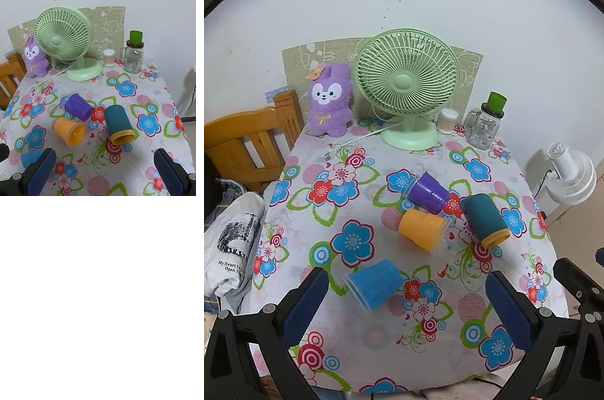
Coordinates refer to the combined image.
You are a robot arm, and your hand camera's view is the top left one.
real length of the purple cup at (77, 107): 0.089 meters.
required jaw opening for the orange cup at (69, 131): 0.091 meters.
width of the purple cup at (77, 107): 0.061 meters.
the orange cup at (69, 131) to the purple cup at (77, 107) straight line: 0.092 meters.
